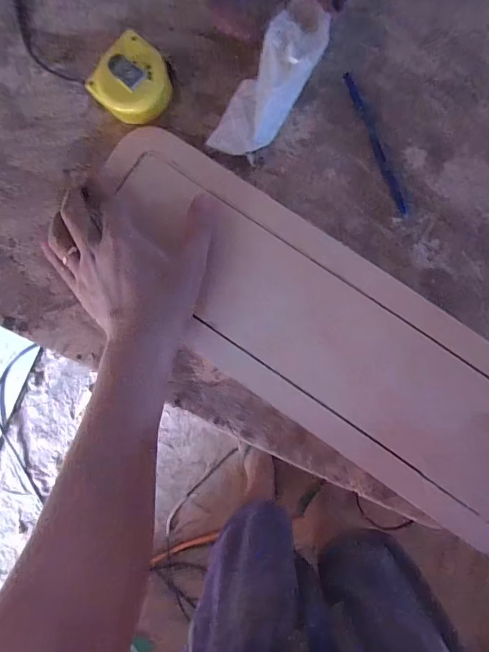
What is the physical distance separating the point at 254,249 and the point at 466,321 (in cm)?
19.6

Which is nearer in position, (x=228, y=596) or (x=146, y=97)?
(x=146, y=97)

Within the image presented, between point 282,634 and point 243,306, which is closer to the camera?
point 243,306

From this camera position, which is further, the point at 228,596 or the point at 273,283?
the point at 228,596

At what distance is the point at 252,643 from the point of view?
50.1cm

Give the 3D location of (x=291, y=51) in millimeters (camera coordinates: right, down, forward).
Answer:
(39, -223, 342)

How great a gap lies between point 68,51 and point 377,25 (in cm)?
29.1

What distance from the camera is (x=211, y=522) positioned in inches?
45.98

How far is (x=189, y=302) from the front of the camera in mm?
362

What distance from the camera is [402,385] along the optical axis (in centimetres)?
36.5

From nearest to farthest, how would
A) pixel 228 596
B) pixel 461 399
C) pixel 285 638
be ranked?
pixel 461 399, pixel 285 638, pixel 228 596

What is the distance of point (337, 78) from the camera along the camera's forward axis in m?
0.379

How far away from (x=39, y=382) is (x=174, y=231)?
1.060 m

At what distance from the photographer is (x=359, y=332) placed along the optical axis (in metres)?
0.369

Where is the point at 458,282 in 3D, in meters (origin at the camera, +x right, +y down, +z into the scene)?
(0.189, -0.039, 0.371)

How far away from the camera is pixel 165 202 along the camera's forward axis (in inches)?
14.45

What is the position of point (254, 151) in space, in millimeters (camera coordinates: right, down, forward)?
(9, -157, 377)

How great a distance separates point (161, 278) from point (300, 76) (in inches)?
8.04

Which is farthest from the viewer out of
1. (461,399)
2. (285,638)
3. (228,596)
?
(228,596)

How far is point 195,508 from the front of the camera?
1.186 m

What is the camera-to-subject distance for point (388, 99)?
379mm

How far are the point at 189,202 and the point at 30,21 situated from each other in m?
0.249

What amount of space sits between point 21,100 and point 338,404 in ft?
1.383
